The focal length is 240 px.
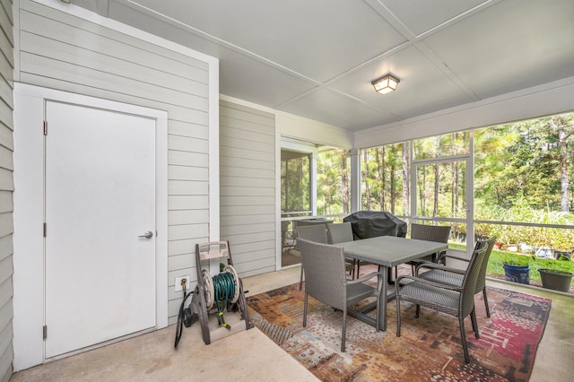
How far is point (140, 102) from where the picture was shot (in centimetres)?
228

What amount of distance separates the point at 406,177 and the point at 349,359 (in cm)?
427

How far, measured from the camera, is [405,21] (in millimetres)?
2102

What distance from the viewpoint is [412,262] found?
3254 mm

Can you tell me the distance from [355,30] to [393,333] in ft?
9.53

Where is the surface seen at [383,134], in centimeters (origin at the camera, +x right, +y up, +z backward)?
(216, 127, -530)

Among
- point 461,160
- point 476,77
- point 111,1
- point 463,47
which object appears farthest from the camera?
point 461,160

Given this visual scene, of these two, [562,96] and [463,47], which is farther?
[562,96]

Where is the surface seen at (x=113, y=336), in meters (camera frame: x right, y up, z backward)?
(-1.55, -1.30, -2.12)

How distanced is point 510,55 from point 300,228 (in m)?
3.12

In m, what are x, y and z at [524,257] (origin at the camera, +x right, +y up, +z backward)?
(4.07, -1.15, -4.07)

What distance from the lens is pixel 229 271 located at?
2.49 m

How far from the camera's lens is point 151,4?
6.42 ft

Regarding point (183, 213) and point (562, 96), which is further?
point (562, 96)

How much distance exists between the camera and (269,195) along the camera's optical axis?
14.0ft

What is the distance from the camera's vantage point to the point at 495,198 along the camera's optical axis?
4352 millimetres

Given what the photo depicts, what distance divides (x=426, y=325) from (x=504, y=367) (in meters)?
0.65

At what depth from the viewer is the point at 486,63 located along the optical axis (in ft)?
9.05

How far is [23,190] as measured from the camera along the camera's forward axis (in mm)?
1771

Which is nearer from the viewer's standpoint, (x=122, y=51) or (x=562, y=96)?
(x=122, y=51)

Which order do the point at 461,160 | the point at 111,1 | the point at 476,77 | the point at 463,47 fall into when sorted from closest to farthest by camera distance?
the point at 111,1
the point at 463,47
the point at 476,77
the point at 461,160

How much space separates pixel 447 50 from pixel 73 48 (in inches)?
139

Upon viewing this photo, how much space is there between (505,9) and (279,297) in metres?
3.68
